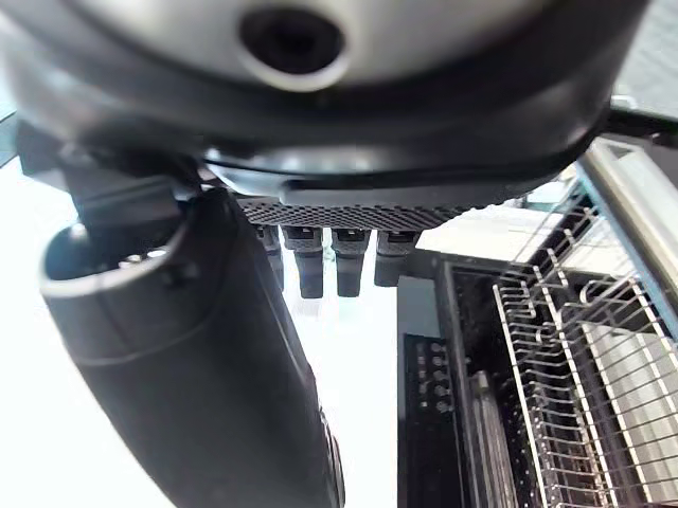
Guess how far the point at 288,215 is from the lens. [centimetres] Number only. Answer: 10.7
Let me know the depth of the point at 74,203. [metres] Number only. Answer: 0.055
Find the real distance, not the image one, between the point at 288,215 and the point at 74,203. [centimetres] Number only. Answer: 6.0
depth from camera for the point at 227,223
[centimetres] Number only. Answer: 6.1
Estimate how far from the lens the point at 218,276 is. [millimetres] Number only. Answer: 58
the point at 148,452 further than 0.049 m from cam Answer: Yes.
